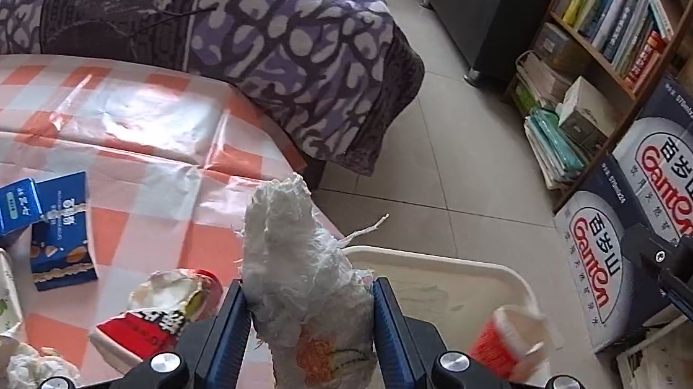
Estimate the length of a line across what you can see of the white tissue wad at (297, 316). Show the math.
True size ≈ 3.5 cm
Edges: (256, 329), (371, 295)
Size in the image = √((371 − 256)² + (329 − 295)²) = 120 px
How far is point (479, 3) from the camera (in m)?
1.040
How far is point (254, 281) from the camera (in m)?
0.103
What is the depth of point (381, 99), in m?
0.530
